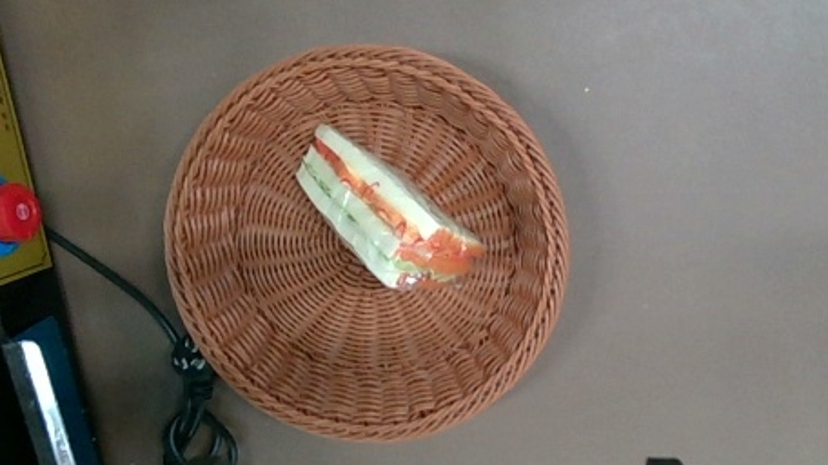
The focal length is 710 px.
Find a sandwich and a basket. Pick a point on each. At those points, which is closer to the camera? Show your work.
Sandwich: pixel (387, 209), depth ~ 45.3 cm
Basket: pixel (255, 307), depth ~ 56.0 cm
Compare the depths: 45.3 < 56.0
Answer: sandwich
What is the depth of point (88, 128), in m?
0.546
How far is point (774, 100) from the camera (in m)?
0.546
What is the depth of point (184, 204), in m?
0.505
